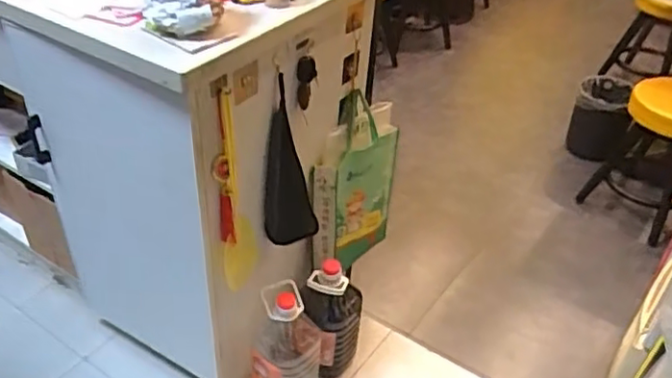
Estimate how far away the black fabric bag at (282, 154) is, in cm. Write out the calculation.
Opposite edges: (278, 73), (316, 234)
Actual size ≈ 33.9 cm
Apparent size = sqrt((316 - 278)^2 + (234 - 73)^2) = 165 px
Focal length ≈ 630 px
Depth = focal length * actual size / apparent size = 630 * 33.9 / 165 = 129.4 cm
